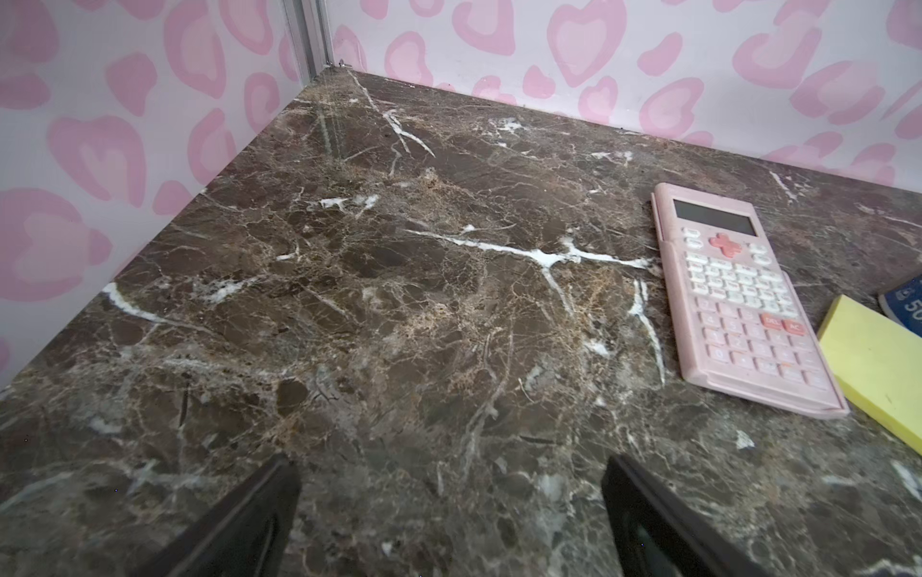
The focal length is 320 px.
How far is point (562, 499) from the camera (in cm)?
14.9
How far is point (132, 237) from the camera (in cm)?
24.0
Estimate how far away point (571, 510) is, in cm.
14.7
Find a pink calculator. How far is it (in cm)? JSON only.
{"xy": [750, 353], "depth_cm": 18.4}
